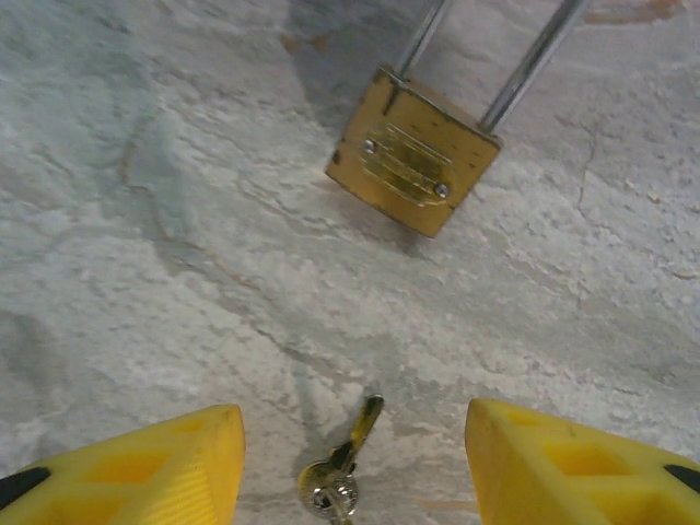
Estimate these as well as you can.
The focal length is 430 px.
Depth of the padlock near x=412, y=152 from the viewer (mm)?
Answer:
87 mm
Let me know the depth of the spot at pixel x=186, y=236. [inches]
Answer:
4 in
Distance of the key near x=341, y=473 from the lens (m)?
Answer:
0.11 m
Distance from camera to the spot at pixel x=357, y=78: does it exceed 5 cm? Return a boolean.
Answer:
true
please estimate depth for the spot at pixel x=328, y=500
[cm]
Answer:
11 cm
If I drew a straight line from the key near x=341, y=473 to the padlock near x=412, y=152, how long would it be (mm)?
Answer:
80 mm
